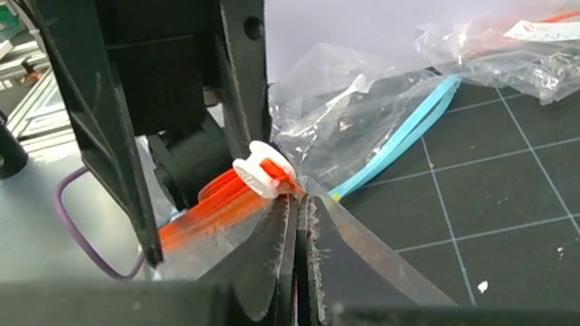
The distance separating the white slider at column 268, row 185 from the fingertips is 0.012 m.
